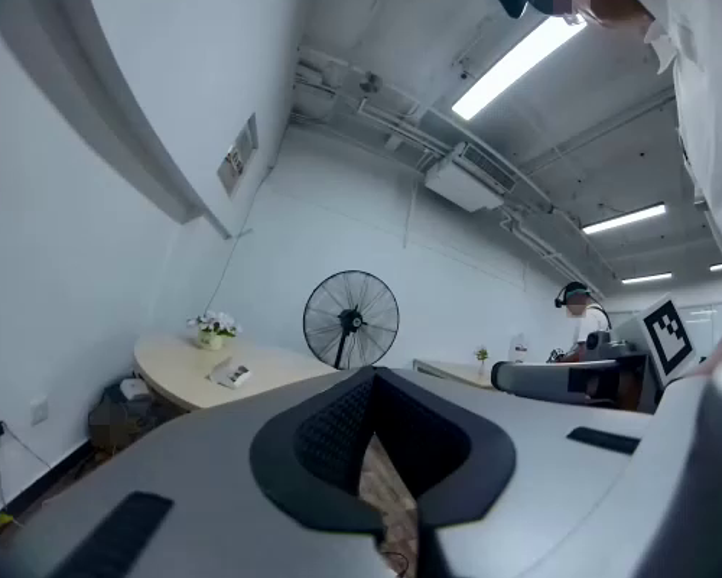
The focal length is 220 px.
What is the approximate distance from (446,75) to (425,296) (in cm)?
242.6

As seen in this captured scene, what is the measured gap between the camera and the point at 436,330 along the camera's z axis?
8.846ft

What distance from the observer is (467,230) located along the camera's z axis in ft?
9.70

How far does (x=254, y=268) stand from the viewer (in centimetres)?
206.5

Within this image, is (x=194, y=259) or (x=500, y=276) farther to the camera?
(x=500, y=276)

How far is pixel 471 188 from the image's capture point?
2.30m

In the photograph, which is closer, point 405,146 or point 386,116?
point 386,116

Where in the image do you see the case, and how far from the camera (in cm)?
(237, 374), 74.6 cm

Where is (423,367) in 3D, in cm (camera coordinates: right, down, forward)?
(67.8, 87.9, 232.1)

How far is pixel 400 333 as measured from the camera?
2.54 metres

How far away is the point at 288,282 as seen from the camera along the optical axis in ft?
7.12

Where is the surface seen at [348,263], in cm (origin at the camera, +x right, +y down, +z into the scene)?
(-13.6, -27.5, 237.4)

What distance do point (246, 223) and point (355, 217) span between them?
1.20m

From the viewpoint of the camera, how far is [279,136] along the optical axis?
6.530 ft

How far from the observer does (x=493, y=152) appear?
70.22 inches

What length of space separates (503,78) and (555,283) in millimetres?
4496

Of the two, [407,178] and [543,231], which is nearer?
[407,178]

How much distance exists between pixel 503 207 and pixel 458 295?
55.05 inches
